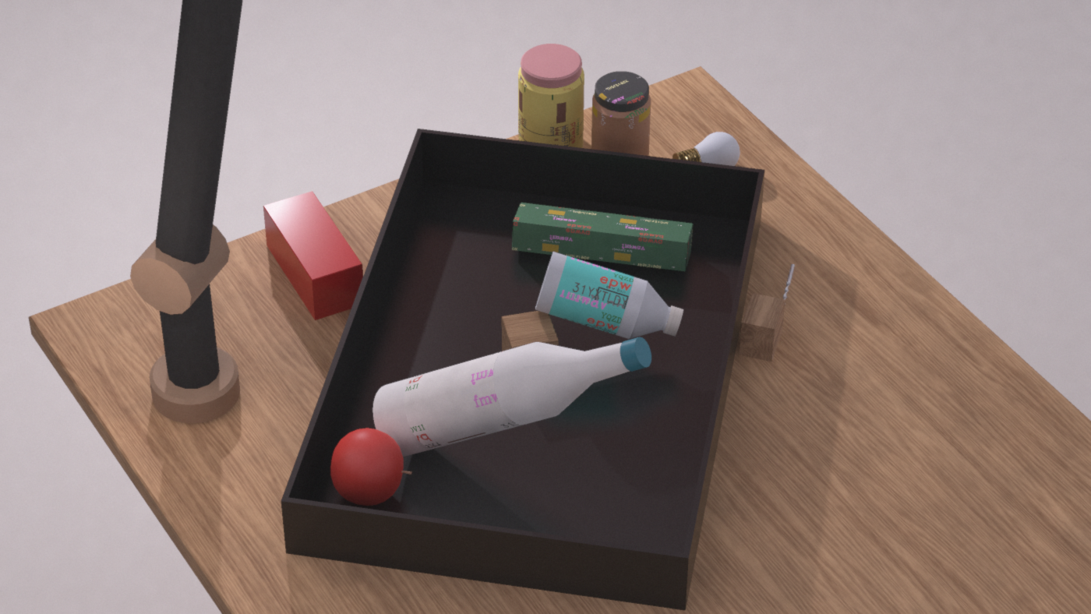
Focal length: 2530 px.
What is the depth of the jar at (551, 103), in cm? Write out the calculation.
Actual span: about 11.5 cm
Endpoints: (551, 44), (551, 143)
Apparent span = 143 - 44 = 99 px
Distance = focal length * actual span / apparent span = 2530 * 11.5 / 99 = 293.9 cm
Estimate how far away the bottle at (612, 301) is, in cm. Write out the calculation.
Actual span: about 15.1 cm
Endpoints: (544, 280), (679, 323)
Apparent span = sqrt((679 - 544)^2 + (323 - 280)^2) = 142 px
Distance = focal length * actual span / apparent span = 2530 * 15.1 / 142 = 269.0 cm
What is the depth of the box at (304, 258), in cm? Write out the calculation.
Actual span: about 8.0 cm
Endpoints: (283, 272), (341, 235)
Apparent span = sqrt((341 - 283)^2 + (272 - 235)^2) = 69 px
Distance = focal length * actual span / apparent span = 2530 * 8.0 / 69 = 293.3 cm
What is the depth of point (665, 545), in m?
2.513
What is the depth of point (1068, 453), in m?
2.615
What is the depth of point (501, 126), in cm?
403.7
